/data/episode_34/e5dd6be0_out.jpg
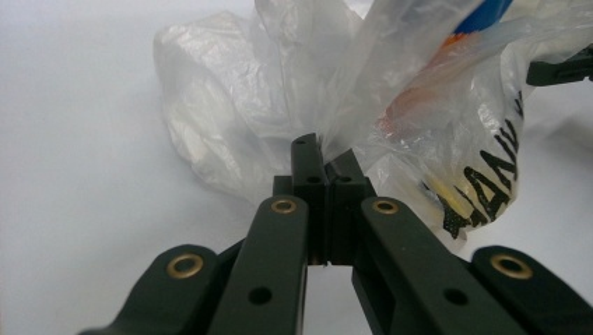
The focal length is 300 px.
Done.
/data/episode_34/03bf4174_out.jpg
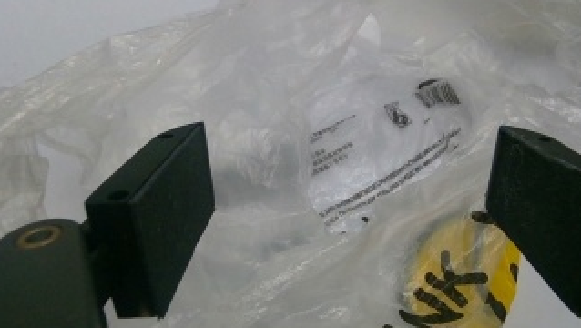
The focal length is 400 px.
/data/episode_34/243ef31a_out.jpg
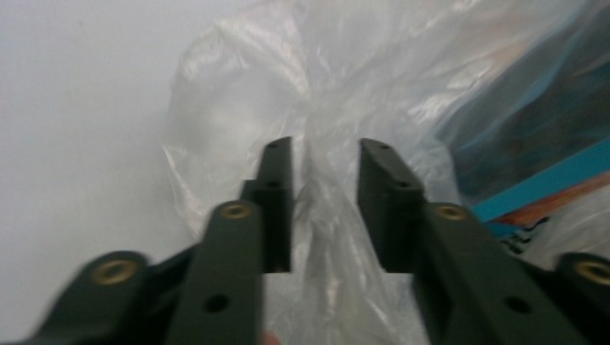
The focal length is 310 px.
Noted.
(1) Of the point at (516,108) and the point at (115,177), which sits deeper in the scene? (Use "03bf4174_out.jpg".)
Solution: point at (516,108)
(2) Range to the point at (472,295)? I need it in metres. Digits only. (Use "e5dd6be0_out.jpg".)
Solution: 0.051
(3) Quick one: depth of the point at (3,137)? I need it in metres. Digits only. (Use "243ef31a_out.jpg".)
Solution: 0.127
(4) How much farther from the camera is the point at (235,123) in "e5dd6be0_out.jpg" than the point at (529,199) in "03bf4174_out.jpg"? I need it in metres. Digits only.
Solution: 0.120
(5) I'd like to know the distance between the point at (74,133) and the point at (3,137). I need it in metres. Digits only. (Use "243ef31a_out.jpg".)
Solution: 0.024
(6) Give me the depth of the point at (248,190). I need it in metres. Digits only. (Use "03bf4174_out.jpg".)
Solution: 0.228
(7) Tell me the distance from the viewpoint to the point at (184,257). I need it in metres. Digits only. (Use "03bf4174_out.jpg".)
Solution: 0.093
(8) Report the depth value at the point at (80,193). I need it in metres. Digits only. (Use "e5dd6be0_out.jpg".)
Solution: 0.173
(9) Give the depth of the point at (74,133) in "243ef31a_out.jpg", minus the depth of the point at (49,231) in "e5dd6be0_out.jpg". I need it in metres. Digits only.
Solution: -0.022
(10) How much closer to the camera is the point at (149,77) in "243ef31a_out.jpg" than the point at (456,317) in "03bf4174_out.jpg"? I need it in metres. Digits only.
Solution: 0.030
